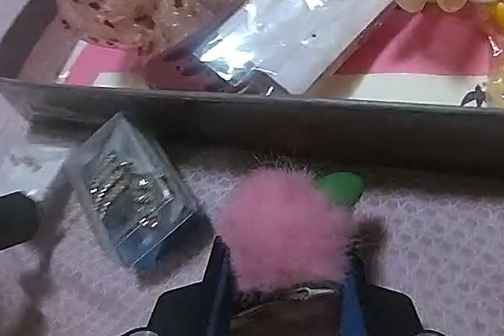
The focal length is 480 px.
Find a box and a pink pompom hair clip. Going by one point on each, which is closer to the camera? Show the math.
Box: at (388, 136), depth: about 12.5 cm
Pink pompom hair clip: at (283, 241), depth: about 10.4 cm
Compare the depths: 10.4 < 12.5
Answer: pink pompom hair clip
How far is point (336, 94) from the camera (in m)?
0.165
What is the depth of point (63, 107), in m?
0.181
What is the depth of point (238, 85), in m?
0.157
